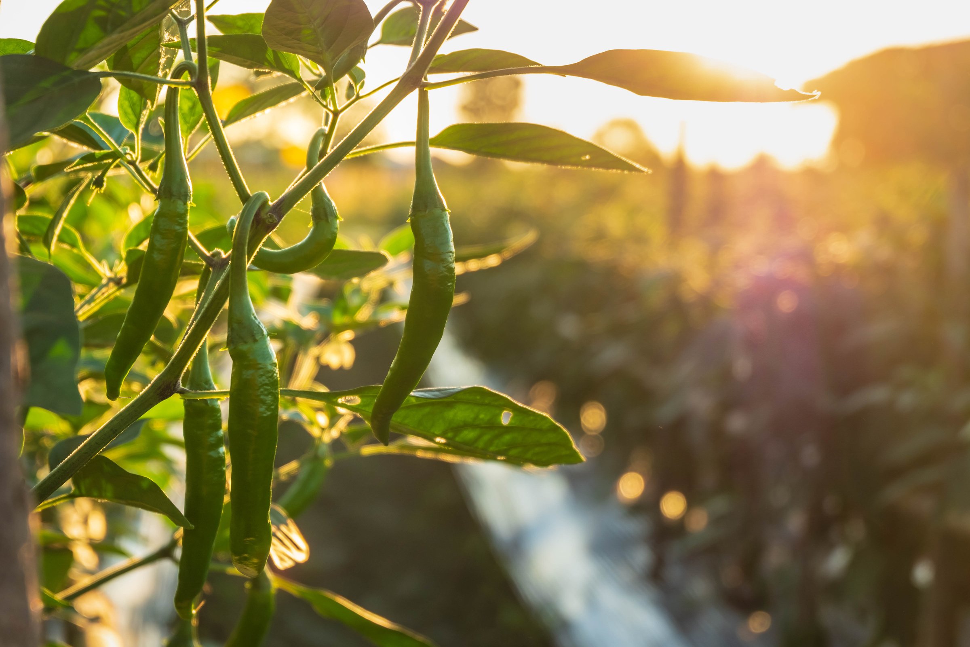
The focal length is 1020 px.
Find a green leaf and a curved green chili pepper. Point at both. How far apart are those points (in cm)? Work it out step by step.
Green leaf: pixel (468, 424), depth ≈ 35.4 cm
Curved green chili pepper: pixel (250, 409), depth ≈ 28.5 cm
Difference in the image plane ≈ 6.1 cm
Depth difference = 35.4 - 28.5 = 6.9 cm
Straight-line distance = √(difference in the image plane² + depth difference²) = √(6.1² + 6.9²) = 9.2 cm
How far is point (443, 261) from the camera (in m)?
0.294
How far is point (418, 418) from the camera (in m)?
0.353
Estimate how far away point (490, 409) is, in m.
0.350
